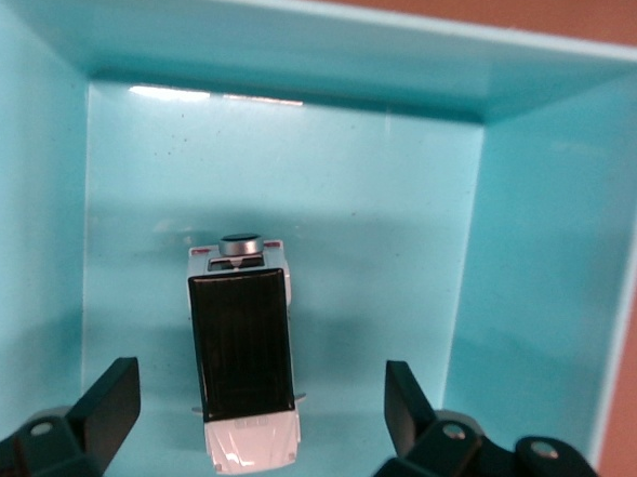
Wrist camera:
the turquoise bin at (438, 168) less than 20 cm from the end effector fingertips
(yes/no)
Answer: Yes.
